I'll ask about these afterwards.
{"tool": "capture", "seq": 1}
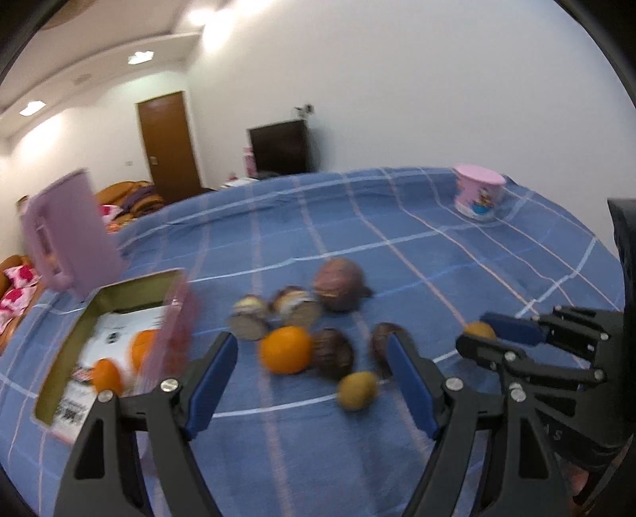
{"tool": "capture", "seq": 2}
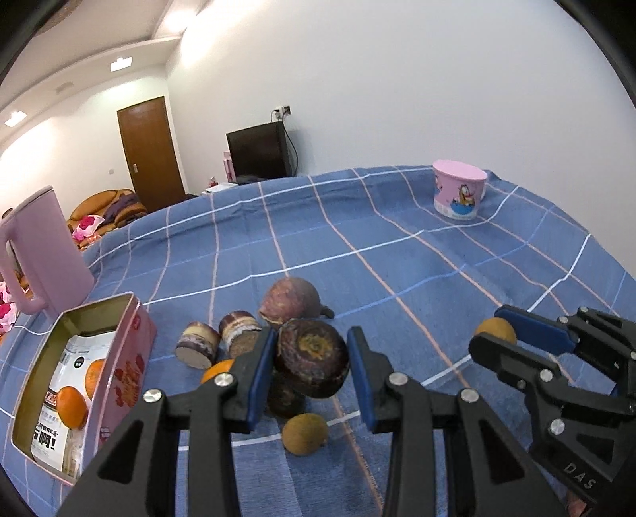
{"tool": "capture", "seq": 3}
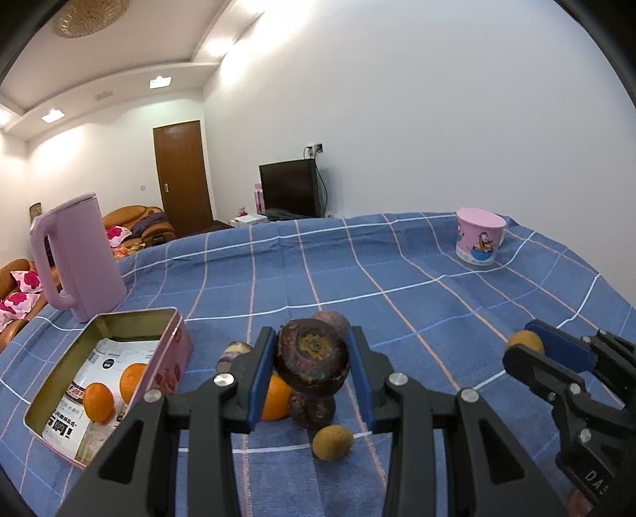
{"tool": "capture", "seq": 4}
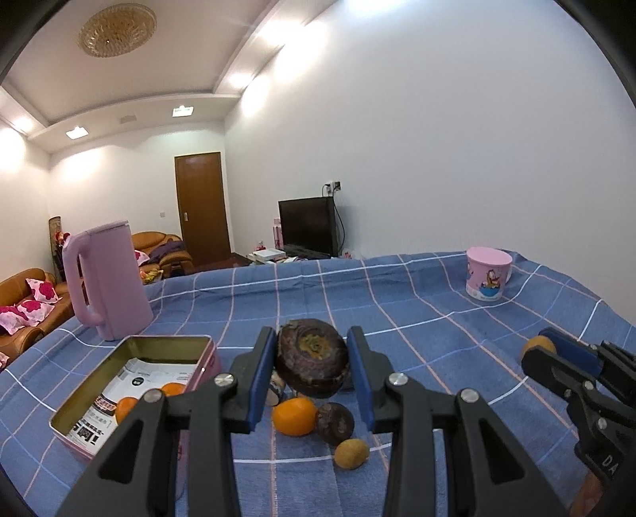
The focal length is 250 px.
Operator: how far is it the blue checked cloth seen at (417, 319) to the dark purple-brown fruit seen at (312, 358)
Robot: About 308 mm, straight-line.
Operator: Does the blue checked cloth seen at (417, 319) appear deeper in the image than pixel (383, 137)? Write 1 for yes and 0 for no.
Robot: 0
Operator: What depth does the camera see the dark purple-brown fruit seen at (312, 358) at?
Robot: Somewhere near 104 mm.
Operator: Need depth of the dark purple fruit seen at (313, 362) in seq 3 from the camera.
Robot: The camera is 103 mm from the dark purple fruit seen at (313, 362) in seq 3.
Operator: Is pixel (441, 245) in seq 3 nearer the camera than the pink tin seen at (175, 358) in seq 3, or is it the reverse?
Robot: Should be the pink tin seen at (175, 358) in seq 3.
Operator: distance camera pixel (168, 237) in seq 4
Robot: It's 3432 mm away.
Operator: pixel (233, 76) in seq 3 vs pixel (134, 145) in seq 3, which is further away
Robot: That's pixel (134, 145) in seq 3.
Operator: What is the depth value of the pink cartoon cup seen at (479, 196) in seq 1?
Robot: I'd estimate 339 mm.
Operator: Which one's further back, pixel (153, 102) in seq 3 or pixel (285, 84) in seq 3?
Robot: Looks like pixel (153, 102) in seq 3.
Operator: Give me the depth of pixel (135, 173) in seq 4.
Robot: I'd say 3112 mm.
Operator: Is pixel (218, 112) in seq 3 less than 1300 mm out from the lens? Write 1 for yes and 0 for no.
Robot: 0
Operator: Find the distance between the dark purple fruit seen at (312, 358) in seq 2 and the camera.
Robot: Looks like 104 mm.
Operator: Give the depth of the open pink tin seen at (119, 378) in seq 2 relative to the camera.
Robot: It's roughly 133 mm from the lens.
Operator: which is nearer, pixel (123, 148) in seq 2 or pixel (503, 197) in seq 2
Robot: Pixel (503, 197) in seq 2.
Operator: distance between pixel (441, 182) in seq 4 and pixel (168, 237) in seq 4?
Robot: 3816 mm or so.
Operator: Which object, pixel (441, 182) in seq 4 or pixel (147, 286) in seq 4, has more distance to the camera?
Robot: Pixel (441, 182) in seq 4, by depth.
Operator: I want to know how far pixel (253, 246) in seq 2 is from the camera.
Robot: The camera is 341 mm from pixel (253, 246) in seq 2.
